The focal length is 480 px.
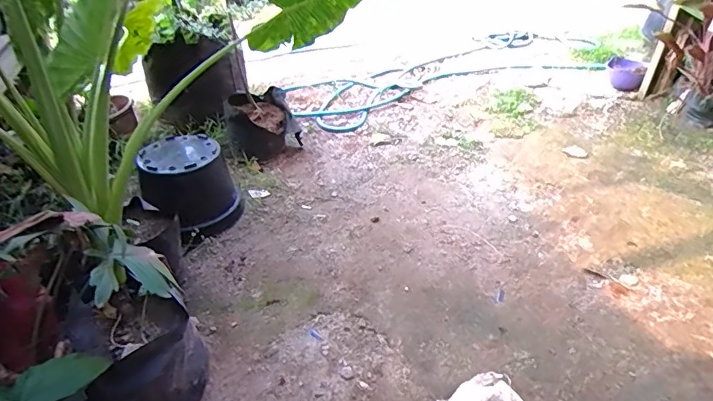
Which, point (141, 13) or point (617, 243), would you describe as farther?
point (141, 13)

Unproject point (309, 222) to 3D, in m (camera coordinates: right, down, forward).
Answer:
(-0.148, 0.069, 1.490)

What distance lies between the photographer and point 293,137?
6.176 ft

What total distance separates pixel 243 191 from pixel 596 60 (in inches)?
70.49

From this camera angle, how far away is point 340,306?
3.979 ft

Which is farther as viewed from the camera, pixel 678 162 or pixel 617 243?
pixel 678 162

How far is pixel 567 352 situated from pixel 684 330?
295mm

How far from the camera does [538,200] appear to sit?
1.562 meters

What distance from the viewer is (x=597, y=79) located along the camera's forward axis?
2.159 m

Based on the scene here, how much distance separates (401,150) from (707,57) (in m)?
1.164

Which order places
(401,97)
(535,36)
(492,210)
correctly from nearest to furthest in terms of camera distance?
1. (492,210)
2. (401,97)
3. (535,36)

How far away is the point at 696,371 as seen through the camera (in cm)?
103.6

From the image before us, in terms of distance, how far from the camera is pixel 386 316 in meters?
1.173

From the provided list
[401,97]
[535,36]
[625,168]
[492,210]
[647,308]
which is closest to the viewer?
[647,308]

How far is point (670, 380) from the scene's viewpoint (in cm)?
102.0

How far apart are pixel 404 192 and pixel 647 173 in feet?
2.819

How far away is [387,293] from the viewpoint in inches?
48.92

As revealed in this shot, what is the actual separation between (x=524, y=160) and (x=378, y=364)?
40.14 inches

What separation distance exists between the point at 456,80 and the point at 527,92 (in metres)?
0.339

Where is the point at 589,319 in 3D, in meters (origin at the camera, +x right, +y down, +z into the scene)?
(0.578, 0.294, 1.178)

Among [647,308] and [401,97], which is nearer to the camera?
[647,308]

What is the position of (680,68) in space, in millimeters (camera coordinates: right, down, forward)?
(1294, -529, 1902)

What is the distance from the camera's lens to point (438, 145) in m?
1.855
